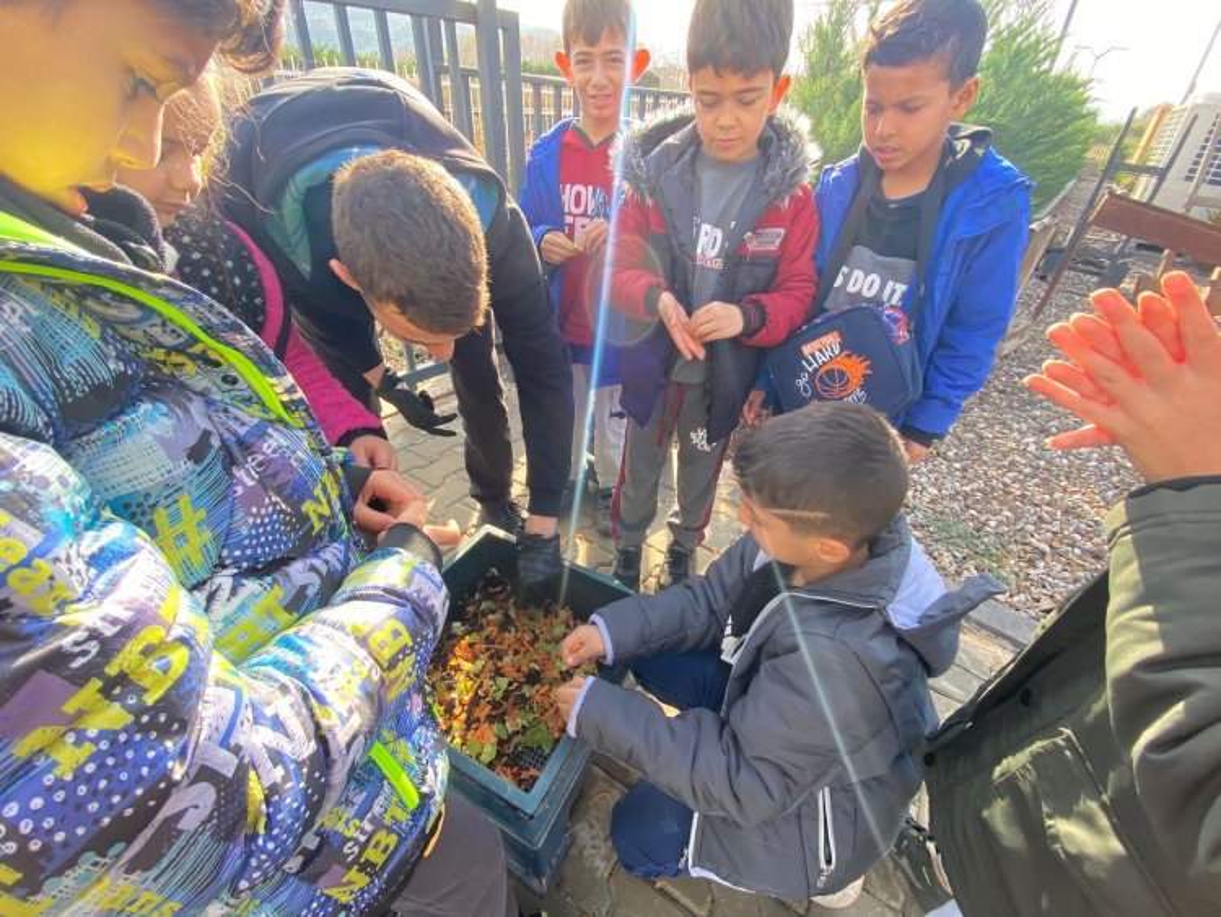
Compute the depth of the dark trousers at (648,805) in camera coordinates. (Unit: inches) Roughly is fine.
40 inches.
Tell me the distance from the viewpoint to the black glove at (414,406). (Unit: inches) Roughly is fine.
I'd estimate 53 inches.
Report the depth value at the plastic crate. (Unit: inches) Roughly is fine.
Roughly 36 inches from the viewpoint.
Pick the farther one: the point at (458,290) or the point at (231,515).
The point at (458,290), by depth.
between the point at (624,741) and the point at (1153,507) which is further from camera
The point at (624,741) is the more distant one.
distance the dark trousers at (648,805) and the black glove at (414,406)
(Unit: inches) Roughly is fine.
Estimated: 33 inches.
